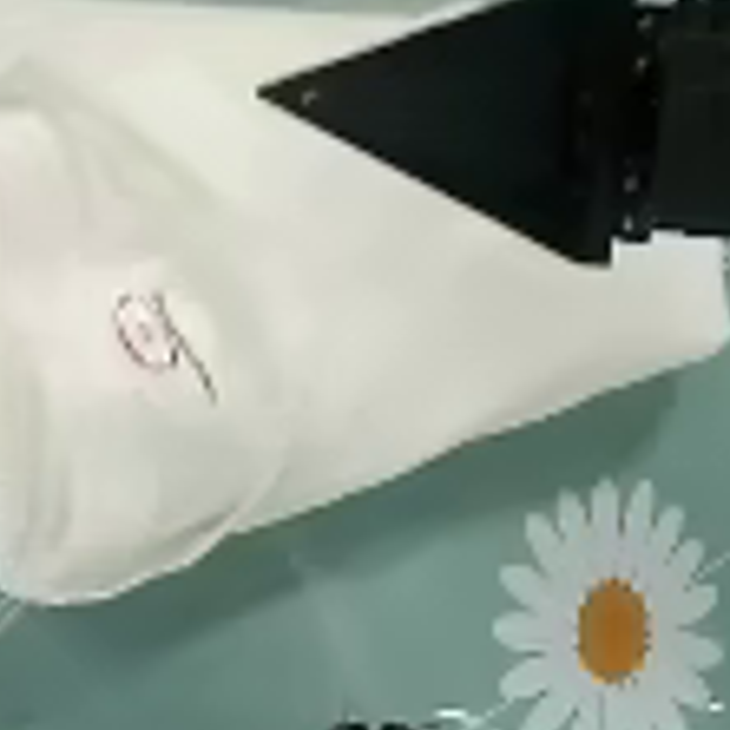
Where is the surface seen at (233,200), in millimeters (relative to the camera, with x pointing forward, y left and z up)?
(456, 37, 46)

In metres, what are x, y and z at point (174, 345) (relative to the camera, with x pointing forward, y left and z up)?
(0.442, 0.053, 0.005)

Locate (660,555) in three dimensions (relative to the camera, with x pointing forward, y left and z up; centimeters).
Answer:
(61.7, -11.7, -7.5)

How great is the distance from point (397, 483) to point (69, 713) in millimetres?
144

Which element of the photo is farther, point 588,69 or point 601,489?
point 601,489

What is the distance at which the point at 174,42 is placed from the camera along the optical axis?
470mm

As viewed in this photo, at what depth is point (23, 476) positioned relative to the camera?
41.9 centimetres

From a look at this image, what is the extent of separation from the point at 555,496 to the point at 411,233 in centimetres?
14.4

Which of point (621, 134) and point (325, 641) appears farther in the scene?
point (325, 641)

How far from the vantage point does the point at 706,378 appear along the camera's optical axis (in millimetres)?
642

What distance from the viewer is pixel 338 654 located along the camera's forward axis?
20.68 inches

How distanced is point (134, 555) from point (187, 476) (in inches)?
1.04

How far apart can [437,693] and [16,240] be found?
0.225 metres

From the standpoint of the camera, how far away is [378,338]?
0.484 m

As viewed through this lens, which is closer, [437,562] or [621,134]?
[621,134]

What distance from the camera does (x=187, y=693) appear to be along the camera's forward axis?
1.611ft

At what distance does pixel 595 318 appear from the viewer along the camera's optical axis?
0.543m

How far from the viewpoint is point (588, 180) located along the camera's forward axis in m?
0.354

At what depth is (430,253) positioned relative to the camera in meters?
0.495

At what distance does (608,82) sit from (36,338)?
165 millimetres

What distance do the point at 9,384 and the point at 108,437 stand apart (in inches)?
1.16
